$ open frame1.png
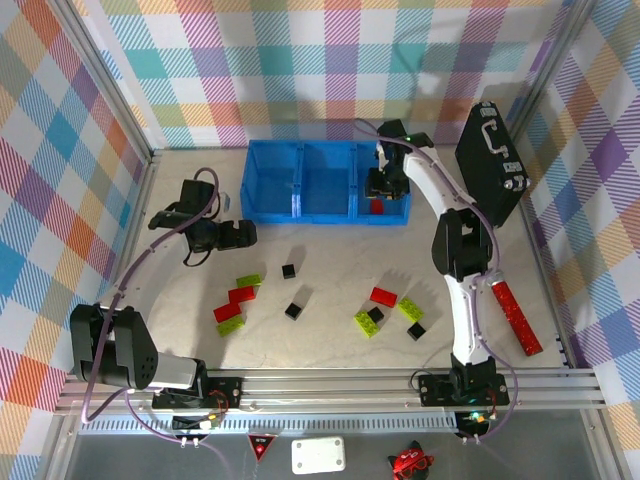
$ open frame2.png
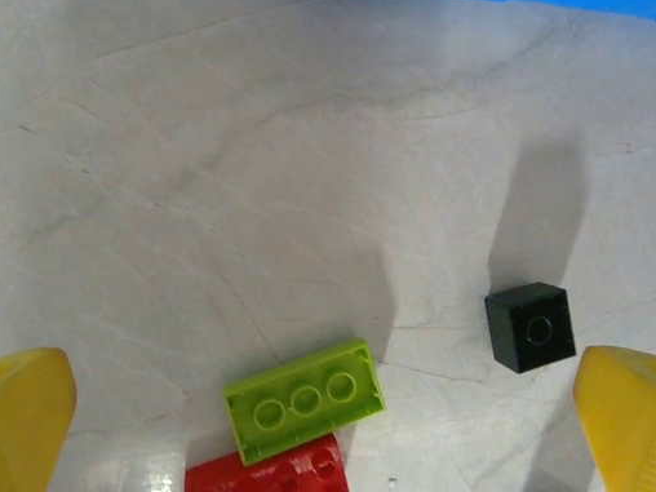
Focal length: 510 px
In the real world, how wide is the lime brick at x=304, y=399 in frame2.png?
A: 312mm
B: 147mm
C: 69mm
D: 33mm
D
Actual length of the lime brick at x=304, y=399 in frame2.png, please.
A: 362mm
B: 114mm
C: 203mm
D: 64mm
D
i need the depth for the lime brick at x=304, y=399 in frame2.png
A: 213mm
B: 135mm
A
